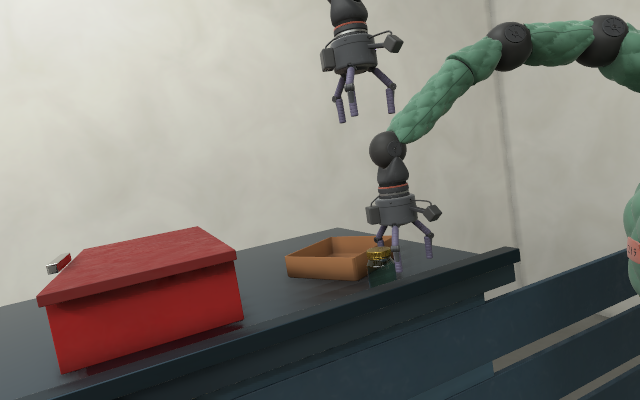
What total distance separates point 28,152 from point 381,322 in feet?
5.709

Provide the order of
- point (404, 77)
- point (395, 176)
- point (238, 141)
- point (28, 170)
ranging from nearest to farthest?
point (395, 176), point (28, 170), point (238, 141), point (404, 77)

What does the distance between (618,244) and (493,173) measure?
840 millimetres

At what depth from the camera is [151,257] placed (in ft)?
2.707

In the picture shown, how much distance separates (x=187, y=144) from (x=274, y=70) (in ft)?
2.013

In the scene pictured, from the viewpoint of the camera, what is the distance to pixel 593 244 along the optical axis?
95.62 inches

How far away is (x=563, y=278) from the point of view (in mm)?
1052

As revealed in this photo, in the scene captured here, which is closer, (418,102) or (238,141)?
(418,102)

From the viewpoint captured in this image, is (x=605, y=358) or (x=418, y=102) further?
(x=605, y=358)

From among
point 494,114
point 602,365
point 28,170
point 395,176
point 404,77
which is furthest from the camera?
point 494,114

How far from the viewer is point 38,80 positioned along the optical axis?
1.759m

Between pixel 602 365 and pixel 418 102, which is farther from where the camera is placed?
pixel 602 365

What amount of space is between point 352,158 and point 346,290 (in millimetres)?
1561

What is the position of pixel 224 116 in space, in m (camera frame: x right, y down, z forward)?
(-0.490, -0.428, 2.081)

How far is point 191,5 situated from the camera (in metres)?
2.005

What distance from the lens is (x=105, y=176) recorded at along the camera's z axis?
187.0cm

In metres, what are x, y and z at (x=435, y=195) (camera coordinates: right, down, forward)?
(0.749, -0.029, 2.632)

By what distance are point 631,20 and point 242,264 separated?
2254 millimetres

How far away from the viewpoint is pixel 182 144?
2002 millimetres

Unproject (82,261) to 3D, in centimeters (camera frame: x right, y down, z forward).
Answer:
(-53.9, 14.0, 92.1)

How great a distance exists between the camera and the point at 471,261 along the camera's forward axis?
85.5cm

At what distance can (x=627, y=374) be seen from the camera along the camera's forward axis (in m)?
1.176

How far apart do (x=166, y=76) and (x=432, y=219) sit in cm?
165.9
